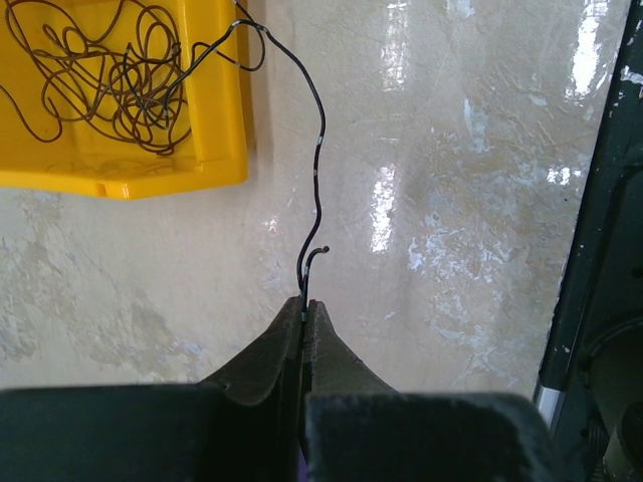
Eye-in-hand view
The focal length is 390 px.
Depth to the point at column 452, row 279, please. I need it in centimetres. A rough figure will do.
roughly 23 centimetres
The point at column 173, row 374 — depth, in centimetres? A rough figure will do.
roughly 35 centimetres
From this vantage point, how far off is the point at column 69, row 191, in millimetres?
roughly 210 millimetres
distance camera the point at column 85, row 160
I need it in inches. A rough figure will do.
roughly 10 inches
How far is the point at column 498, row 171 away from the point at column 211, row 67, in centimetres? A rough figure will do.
roughly 16 centimetres
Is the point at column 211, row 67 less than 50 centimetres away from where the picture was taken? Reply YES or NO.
YES
